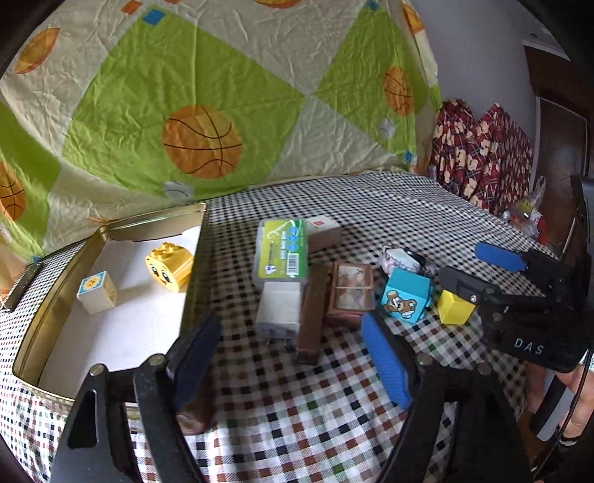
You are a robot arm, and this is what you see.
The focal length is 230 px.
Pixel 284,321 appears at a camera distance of 6.5 inches.
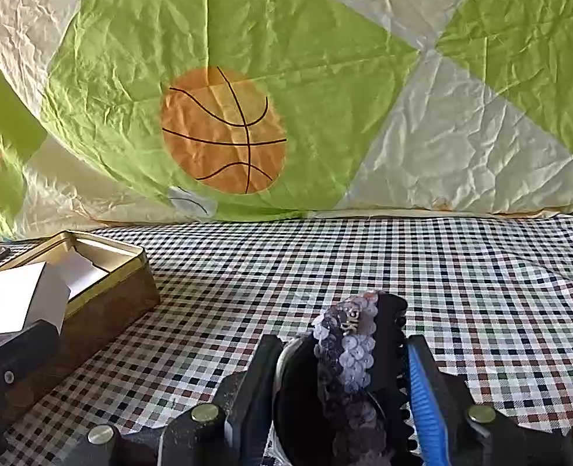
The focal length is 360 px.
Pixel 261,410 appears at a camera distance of 3.3 inches.
